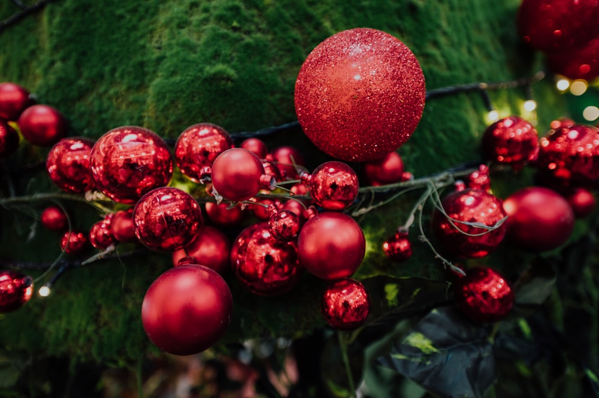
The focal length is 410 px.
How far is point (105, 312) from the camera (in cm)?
27.6
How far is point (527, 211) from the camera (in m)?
0.288
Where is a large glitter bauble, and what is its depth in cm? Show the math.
Pixel: (359, 94)
Edge pixels: (327, 153), (392, 36)
Apparent size = √((392 - 327)² + (153 - 36)²) = 134 px
Actual size ≈ 8.0 cm
Depth = focal length × actual size / apparent size = 410 × 8.0 / 134 = 24.5 cm
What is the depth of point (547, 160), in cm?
30.7
